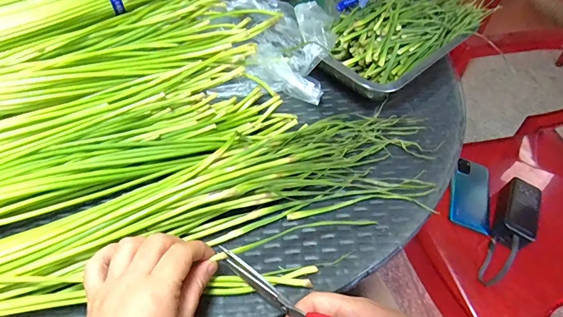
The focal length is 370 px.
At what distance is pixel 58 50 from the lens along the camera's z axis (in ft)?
1.498

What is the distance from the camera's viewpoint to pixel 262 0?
1.861 ft

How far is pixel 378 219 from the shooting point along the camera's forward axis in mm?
402

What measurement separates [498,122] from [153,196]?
1401mm

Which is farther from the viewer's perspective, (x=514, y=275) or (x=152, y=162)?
(x=514, y=275)

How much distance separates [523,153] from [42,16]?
3.073 feet

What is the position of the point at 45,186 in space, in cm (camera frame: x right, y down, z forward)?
(-24.6, 2.9, 38.7)

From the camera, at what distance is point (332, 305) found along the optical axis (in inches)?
12.51

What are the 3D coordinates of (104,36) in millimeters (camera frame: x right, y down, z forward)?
(-229, -158, 483)

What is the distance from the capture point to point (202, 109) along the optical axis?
1.545 feet

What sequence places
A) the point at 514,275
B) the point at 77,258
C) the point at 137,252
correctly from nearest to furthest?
the point at 137,252, the point at 77,258, the point at 514,275

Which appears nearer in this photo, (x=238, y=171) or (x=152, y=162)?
(x=238, y=171)

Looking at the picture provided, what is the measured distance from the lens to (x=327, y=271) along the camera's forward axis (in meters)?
0.367

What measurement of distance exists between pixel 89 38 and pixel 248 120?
0.231 metres

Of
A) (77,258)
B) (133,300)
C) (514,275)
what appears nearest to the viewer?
(133,300)

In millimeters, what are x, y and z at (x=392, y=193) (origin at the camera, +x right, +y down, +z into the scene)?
(124, 39, 416)

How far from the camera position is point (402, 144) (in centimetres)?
45.8

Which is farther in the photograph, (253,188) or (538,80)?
(538,80)

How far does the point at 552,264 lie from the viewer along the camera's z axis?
91.3cm

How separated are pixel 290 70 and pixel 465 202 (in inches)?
16.34

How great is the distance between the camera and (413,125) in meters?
0.475

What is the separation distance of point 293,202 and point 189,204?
0.360 ft

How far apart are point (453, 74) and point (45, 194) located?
0.562 metres
